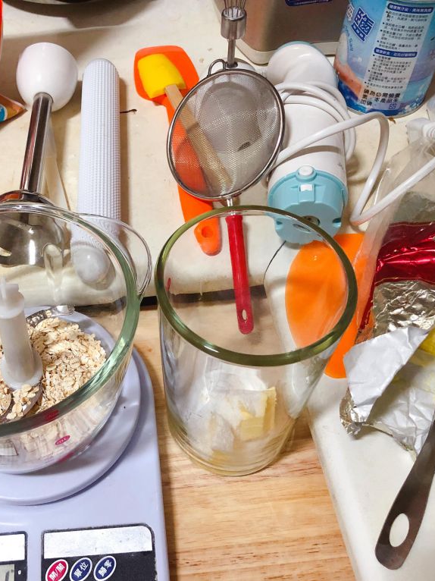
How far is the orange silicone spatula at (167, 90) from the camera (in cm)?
67.2
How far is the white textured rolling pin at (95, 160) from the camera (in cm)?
59.6
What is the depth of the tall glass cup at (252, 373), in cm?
44.7
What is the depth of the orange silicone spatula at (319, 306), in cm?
48.7
